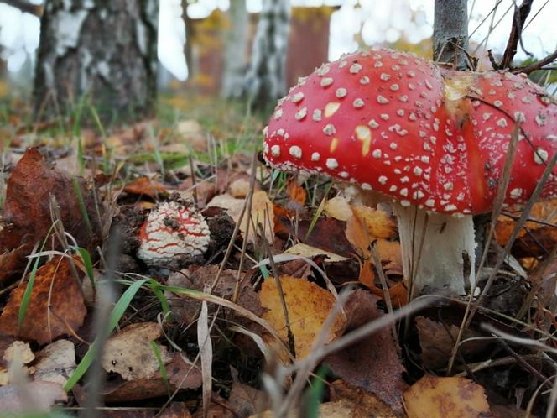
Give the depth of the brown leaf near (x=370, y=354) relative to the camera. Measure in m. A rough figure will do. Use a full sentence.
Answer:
In camera coordinates, the brown leaf near (x=370, y=354) has a depth of 0.28 meters.
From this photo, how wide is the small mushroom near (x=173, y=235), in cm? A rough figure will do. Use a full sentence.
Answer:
The width of the small mushroom near (x=173, y=235) is 3 centimeters.
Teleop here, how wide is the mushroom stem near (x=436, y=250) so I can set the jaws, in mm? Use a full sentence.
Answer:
A gripper closing on the mushroom stem near (x=436, y=250) needs an opening of about 36 millimeters.
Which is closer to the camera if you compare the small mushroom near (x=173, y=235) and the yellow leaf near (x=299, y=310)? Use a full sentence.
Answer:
From the camera's viewpoint, the closer of the small mushroom near (x=173, y=235) and the yellow leaf near (x=299, y=310) is the yellow leaf.
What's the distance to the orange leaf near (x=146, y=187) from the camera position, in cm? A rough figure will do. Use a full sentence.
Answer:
In this image, the depth of the orange leaf near (x=146, y=187) is roughly 43 centimeters.
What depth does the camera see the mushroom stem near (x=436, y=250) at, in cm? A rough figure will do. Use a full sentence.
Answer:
The mushroom stem near (x=436, y=250) has a depth from the camera of 32 centimeters.
